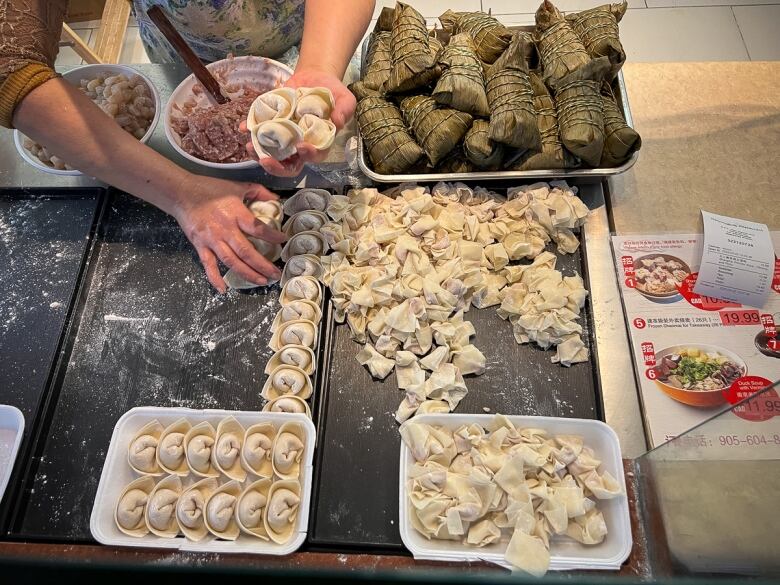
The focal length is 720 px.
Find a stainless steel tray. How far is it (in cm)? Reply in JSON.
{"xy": [503, 174], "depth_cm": 82.3}
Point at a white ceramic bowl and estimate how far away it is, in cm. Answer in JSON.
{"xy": [77, 81], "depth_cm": 87.7}
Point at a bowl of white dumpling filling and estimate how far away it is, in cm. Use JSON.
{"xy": [110, 99], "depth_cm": 84.5}
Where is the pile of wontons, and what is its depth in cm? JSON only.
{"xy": [450, 275], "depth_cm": 79.7}
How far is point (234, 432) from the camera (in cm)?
72.1
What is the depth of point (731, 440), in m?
0.564
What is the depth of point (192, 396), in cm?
77.2
